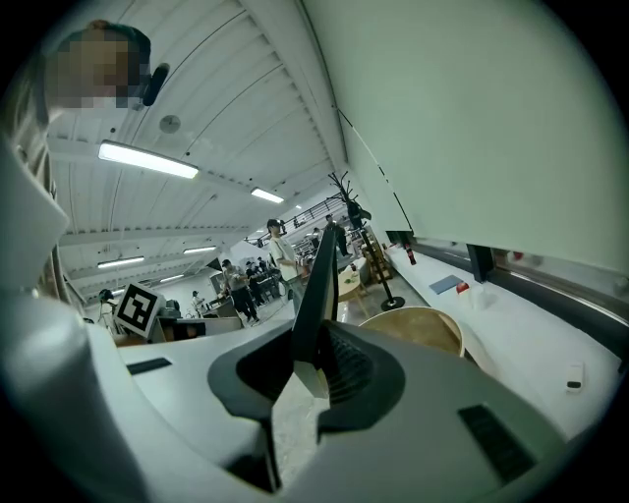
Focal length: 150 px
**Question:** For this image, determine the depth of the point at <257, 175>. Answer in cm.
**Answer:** Depth: 278.4 centimetres.

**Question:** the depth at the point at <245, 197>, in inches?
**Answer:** Its depth is about 131.2 inches.

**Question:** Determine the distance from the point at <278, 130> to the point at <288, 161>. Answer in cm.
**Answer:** approx 90.5 centimetres

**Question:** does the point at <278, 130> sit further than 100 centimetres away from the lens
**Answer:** yep

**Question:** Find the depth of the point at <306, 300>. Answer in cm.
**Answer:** Somewhere near 10.4 centimetres.

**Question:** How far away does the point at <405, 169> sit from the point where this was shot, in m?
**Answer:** Close to 0.970 metres.

